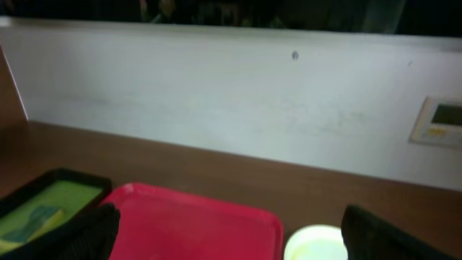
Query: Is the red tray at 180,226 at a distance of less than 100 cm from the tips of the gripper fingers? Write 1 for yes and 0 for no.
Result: 1
